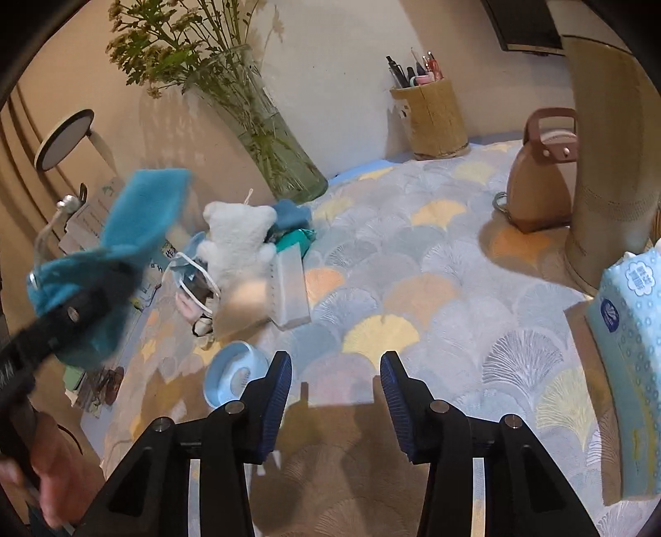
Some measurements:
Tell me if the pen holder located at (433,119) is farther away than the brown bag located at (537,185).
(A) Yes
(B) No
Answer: (A)
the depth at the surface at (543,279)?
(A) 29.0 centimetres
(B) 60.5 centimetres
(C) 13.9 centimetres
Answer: (C)
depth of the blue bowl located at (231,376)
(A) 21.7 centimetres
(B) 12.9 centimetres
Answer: (A)
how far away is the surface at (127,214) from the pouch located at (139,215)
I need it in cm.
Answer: 0.8 centimetres
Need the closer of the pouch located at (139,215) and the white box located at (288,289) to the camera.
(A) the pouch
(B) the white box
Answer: (A)
